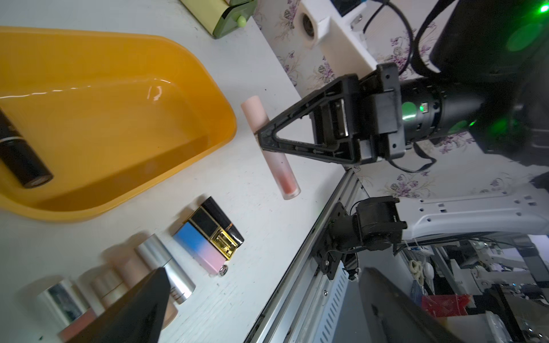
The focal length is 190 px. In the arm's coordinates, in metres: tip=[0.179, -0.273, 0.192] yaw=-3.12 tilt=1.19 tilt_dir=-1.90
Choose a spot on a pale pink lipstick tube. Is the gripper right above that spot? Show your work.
Pale pink lipstick tube: pixel (282, 169)
Spot straight below the gripper: (161, 294)
Offset right in the picture ≈ 0.032 m
Offset up in the picture ≈ 0.085 m
Picture right, in the arm's axes = (cos(yaw), sin(yaw)) = (cos(-3.12), sin(-3.12)) = (-1.000, -0.022)
Picture up, in the arm's axes = (-sin(yaw), cos(yaw)) = (0.022, -1.000)
Move = offset right × picture right + offset up × picture up = 0.032 × (-1.000, -0.022) + 0.085 × (0.022, -1.000) = (-0.030, -0.086) m
Target = tip + move = (0.179, -0.273) + (-0.030, -0.086) = (0.149, -0.359) m
Distance to move = √((-0.030)² + (-0.086)²) = 0.091 m
Lined up (within 0.02 m)? 0.091 ≥ 0.02, so no
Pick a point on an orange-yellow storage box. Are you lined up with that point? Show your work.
Orange-yellow storage box: pixel (119, 39)
Spot straight below the gripper: (161, 294)
Offset right in the picture ≈ -0.131 m
Offset up in the picture ≈ 0.223 m
Picture right, in the arm's axes = (cos(yaw), sin(yaw)) = (cos(-3.12), sin(-3.12)) = (-1.000, -0.022)
Picture up, in the arm's axes = (-sin(yaw), cos(yaw)) = (0.022, -1.000)
Move = offset right × picture right + offset up × picture up = -0.131 × (-1.000, -0.022) + 0.223 × (0.022, -1.000) = (0.136, -0.220) m
Target = tip + move = (0.179, -0.273) + (0.136, -0.220) = (0.315, -0.493) m
Distance to move = √(0.136² + (-0.220)²) = 0.259 m
Lined up (within 0.02 m)? 0.259 ≥ 0.02, so no
